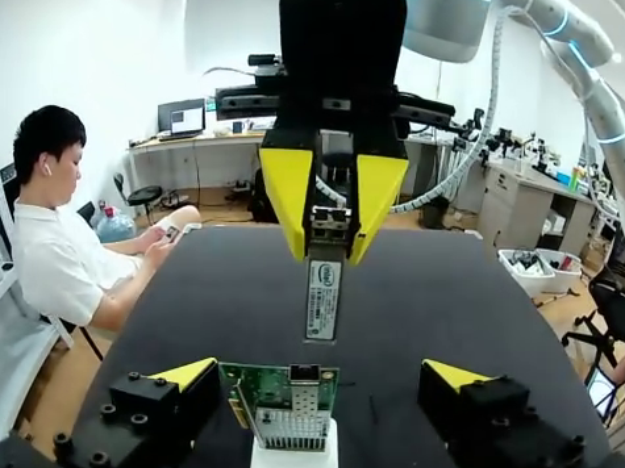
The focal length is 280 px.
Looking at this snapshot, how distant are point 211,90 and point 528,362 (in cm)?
322.1

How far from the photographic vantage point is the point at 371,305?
0.39 meters

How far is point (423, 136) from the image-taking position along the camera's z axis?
2378 millimetres

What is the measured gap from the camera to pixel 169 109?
2.55 m

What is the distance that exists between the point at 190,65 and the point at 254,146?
4.152 feet

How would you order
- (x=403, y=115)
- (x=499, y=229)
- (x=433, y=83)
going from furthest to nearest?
(x=433, y=83), (x=499, y=229), (x=403, y=115)

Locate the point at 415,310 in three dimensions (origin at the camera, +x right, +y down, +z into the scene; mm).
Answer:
(152, 111, 377)

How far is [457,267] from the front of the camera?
0.48 metres

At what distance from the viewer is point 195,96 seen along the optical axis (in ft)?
8.56

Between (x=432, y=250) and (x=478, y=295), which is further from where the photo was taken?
(x=432, y=250)

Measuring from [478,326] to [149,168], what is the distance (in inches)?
125.89

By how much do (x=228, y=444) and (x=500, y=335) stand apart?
38.6cm

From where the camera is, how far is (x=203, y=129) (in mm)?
2460

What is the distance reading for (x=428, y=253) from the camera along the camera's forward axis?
0.52 m

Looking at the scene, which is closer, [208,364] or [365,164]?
[208,364]

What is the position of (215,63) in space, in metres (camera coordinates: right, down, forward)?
(-1.036, -1.854, 2.437)

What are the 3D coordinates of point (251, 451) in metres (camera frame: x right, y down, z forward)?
(-0.059, 0.202, 0.196)

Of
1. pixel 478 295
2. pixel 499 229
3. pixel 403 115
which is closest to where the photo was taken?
pixel 403 115

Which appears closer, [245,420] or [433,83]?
[245,420]

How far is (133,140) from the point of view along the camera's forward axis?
2233mm

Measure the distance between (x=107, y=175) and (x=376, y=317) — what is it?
260.2 cm

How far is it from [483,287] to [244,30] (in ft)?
10.06

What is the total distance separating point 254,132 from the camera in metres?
2.35
